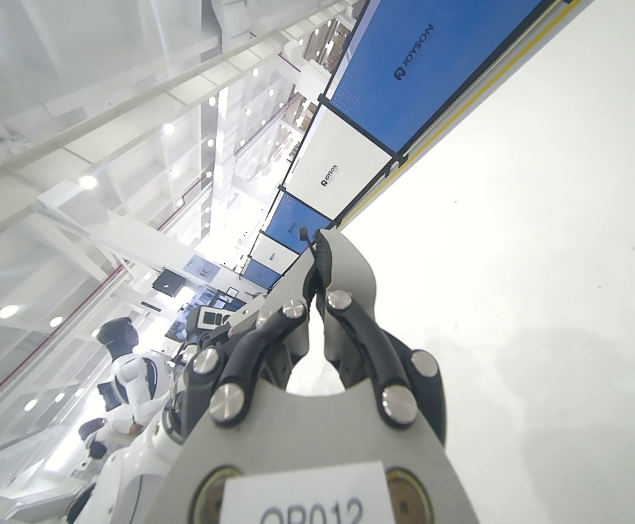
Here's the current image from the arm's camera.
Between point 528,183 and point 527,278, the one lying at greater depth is point 528,183.
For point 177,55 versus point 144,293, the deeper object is point 144,293.
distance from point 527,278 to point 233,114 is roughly 576 cm
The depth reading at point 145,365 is 113 cm.
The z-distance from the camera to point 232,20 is 372 cm.
